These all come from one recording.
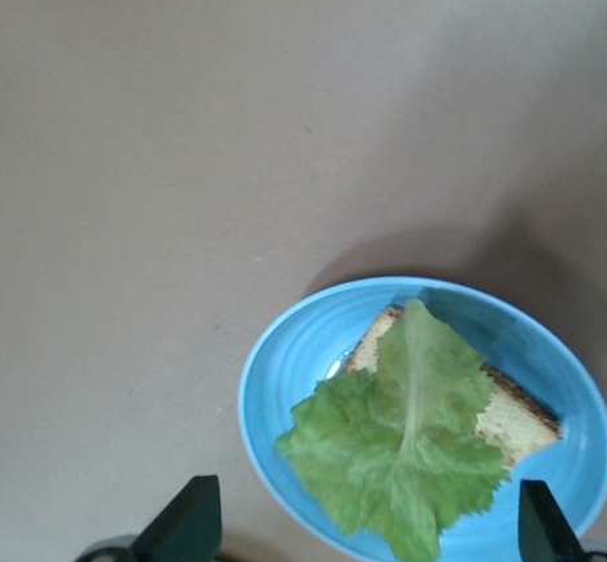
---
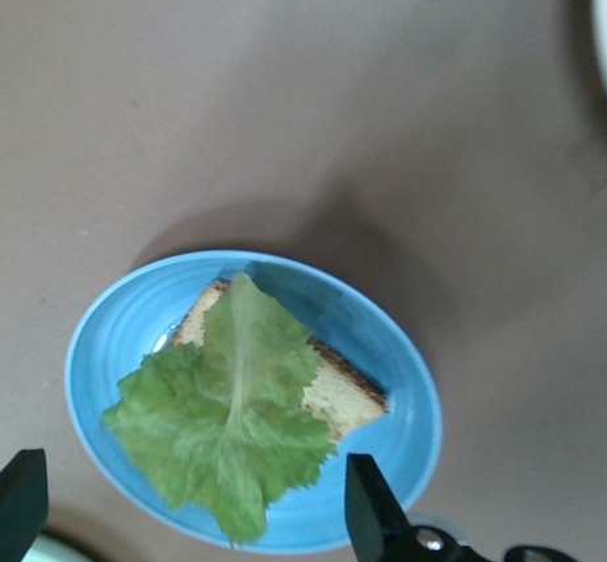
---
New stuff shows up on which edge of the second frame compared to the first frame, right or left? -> right
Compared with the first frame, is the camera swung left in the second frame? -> no
